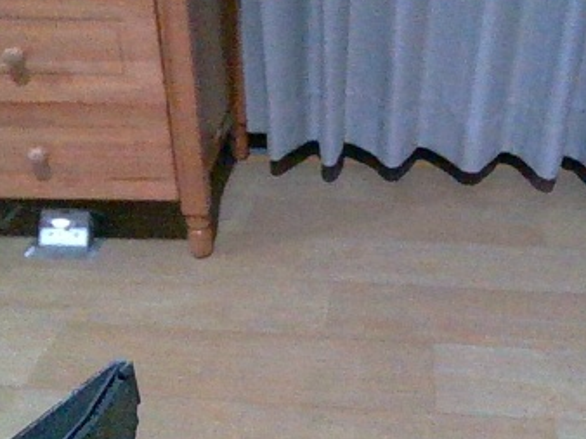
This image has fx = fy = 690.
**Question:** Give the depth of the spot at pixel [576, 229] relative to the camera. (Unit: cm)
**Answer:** 114 cm

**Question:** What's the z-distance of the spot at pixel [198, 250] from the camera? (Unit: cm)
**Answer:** 108 cm

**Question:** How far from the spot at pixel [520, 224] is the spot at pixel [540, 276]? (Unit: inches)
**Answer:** 6 in

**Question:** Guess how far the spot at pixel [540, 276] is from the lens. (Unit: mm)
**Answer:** 1033 mm

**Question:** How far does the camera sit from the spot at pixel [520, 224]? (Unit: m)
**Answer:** 1.16 m

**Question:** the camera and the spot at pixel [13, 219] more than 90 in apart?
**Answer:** no

